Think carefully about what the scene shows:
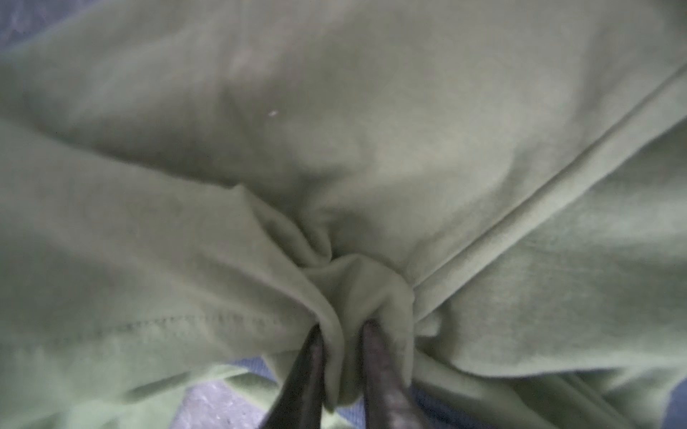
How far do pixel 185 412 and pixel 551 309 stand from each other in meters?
0.196

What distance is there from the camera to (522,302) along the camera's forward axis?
0.086 m

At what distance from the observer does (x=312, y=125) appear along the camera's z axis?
9.4cm

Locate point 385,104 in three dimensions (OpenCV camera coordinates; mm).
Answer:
(16, -36, 89)

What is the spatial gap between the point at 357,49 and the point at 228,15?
2.17 inches

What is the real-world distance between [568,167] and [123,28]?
18.3 centimetres

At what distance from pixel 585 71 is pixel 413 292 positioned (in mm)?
89

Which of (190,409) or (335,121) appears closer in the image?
(335,121)

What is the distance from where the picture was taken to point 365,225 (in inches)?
3.85

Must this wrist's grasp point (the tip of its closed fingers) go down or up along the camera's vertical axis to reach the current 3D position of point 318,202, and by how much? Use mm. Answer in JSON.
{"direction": "up", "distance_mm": 53}

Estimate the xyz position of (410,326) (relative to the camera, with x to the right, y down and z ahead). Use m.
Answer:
(0.025, 0.042, 0.089)

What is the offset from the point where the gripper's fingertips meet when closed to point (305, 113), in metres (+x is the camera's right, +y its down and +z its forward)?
(-0.014, -0.085, 0.000)

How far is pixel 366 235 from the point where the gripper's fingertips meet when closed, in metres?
0.042

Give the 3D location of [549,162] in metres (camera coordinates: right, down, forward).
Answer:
(0.069, -0.014, 0.080)

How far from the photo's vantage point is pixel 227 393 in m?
0.135

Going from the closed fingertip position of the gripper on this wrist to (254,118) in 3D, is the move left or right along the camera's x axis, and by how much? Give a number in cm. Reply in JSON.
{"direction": "left", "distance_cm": 3.5}

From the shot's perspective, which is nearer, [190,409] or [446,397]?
[446,397]

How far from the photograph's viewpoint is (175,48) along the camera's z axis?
10.1 cm

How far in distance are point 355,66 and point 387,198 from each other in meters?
0.048

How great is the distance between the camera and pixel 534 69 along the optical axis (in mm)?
79

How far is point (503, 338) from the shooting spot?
86mm

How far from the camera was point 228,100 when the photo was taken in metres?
0.098

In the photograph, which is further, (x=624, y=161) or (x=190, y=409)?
(x=190, y=409)

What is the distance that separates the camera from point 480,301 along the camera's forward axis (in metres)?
0.090

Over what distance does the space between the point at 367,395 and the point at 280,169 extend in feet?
0.260
